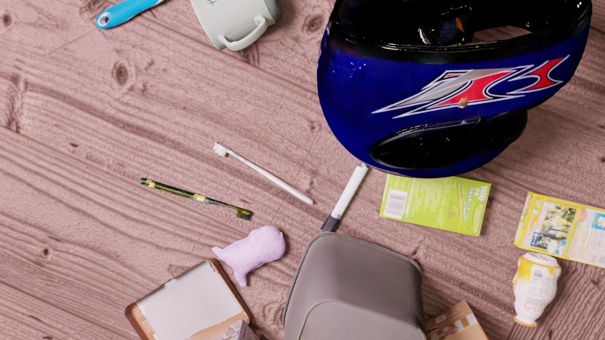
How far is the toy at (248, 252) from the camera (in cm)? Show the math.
Endpoints: (229, 266), (277, 228)
Actual size ≈ 9.6 cm
Size in the image = √((277 - 229)² + (266 - 228)²) = 61 px
Focal length ≈ 500 px
Depth = focal length · actual size / size in the image = 500 · 9.6 / 61 = 78.7 cm
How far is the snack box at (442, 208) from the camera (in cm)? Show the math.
Endpoints: (384, 189), (485, 210)
Actual size ≈ 15.9 cm
Size in the image = √((485 - 384)² + (210 - 189)²) = 103 px
Depth = focal length · actual size / size in the image = 500 · 15.9 / 103 = 77.2 cm
